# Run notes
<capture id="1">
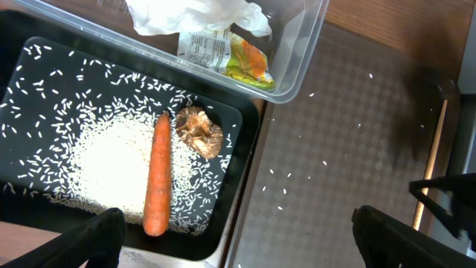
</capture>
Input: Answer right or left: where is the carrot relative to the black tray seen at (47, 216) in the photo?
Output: right
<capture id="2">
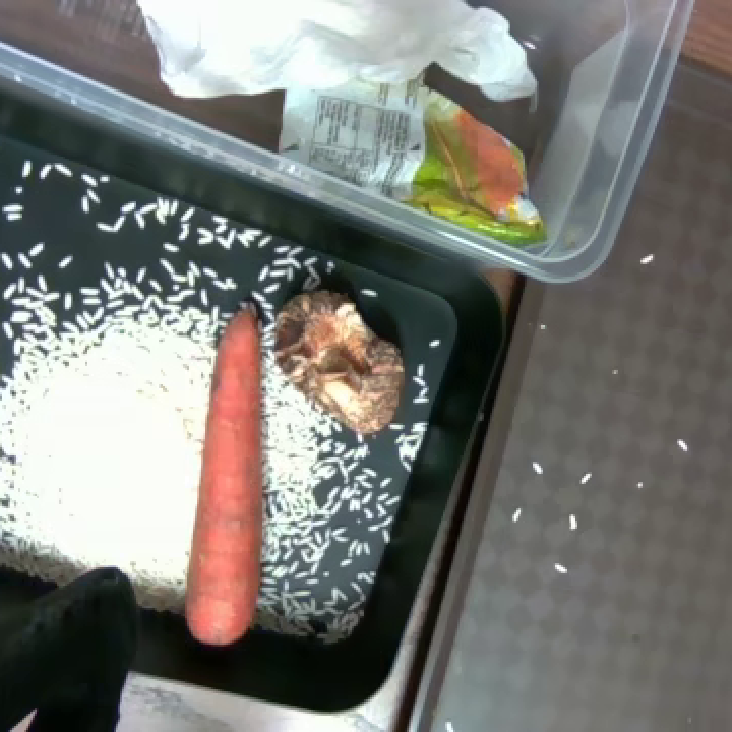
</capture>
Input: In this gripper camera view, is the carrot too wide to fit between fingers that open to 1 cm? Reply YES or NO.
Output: YES
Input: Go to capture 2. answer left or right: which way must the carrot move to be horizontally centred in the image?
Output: right
